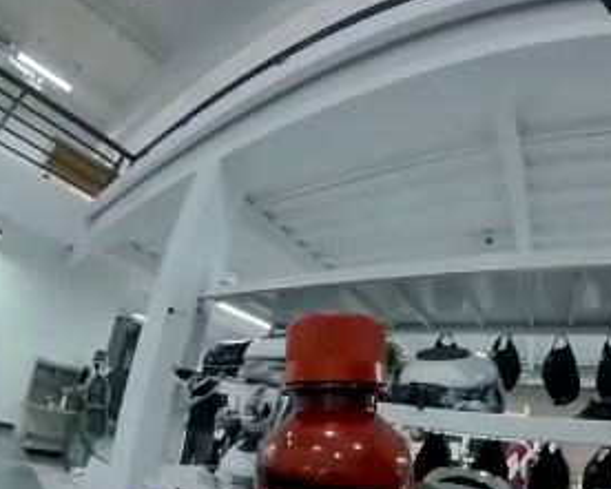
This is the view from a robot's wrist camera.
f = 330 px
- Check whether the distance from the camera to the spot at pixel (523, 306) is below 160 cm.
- Yes
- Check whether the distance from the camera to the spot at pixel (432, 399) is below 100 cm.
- Yes
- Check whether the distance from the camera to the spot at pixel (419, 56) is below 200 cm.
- Yes
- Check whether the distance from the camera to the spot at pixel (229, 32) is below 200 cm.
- No
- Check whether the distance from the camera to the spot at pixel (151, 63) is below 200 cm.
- No
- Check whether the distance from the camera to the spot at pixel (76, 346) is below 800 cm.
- Yes
